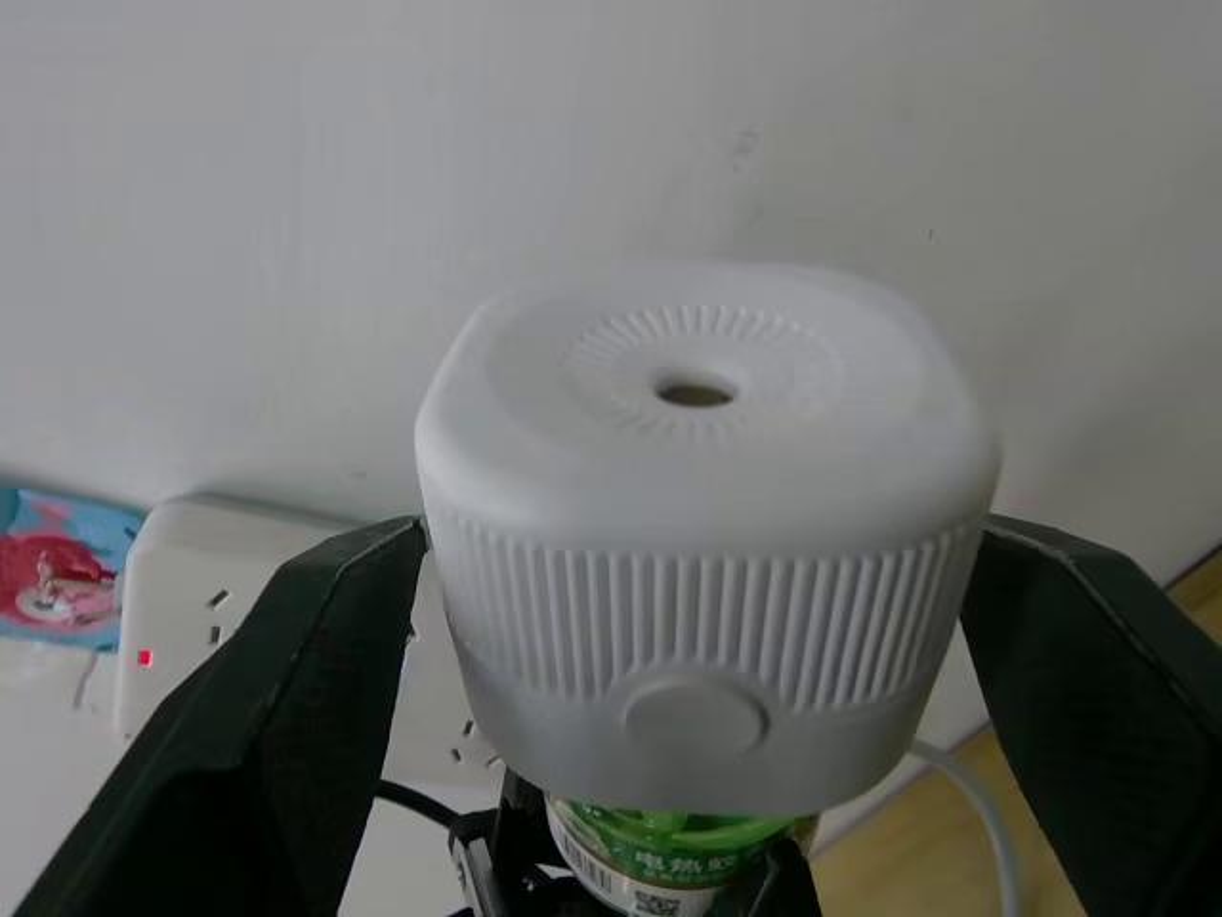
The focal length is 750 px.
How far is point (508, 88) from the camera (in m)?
0.195
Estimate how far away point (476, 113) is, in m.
0.198
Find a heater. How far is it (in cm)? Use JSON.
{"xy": [705, 518], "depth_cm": 6.2}
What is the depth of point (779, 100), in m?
0.202
